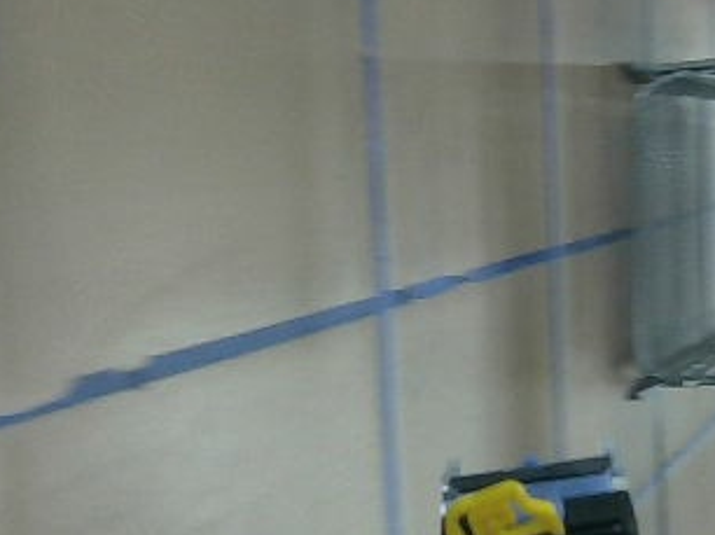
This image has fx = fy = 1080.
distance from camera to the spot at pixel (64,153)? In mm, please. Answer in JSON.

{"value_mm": 405}

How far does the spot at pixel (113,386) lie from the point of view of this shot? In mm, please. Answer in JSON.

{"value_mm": 422}

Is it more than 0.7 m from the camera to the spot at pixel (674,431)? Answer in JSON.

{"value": true}

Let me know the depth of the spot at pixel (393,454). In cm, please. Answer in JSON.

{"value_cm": 59.5}

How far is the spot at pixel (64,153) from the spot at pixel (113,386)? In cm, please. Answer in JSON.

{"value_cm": 8.9}

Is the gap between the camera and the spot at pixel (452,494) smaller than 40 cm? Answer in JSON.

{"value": true}

